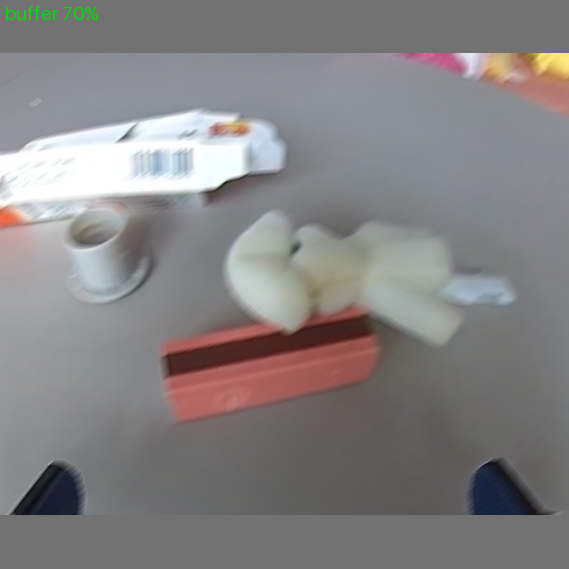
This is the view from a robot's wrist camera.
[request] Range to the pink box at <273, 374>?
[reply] 5.5 in
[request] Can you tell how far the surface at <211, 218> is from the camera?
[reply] 8.3 in
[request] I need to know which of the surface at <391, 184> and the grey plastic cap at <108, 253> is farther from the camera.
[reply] the surface at <391, 184>
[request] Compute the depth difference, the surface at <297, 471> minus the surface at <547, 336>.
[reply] -1.5 in
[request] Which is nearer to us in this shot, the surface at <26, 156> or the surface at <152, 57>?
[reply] the surface at <26, 156>
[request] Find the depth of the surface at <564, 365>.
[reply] 6.5 in
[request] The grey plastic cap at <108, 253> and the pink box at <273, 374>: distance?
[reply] 3.0 in
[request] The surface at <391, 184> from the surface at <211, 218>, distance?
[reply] 3.6 in
